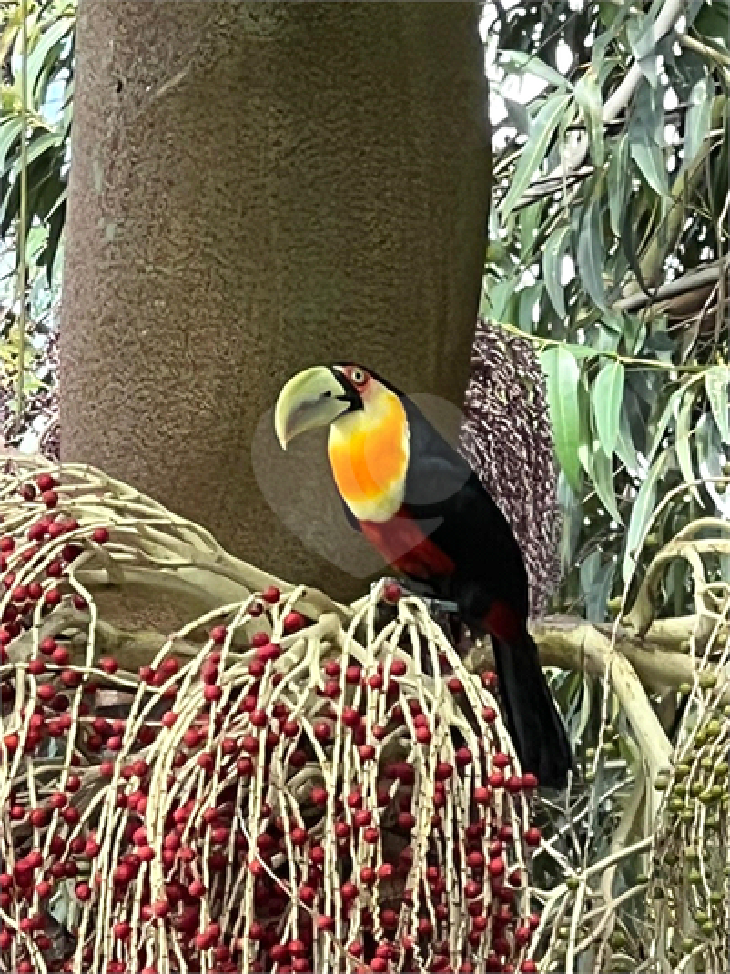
Farther one, the green leaf near (565, 408) or the toucan?
Answer:
the green leaf
Can you tell whether the green leaf near (565, 408) is broader than 0.01 metres? Reply YES or NO.
Answer:
YES
How big is the green leaf near (565, 408) along its longest side in m?
Answer:
0.12 metres
Let me check the distance from the green leaf near (565, 408) to the toucan near (432, 534). Report lengths in m.
Answer:
0.33 metres
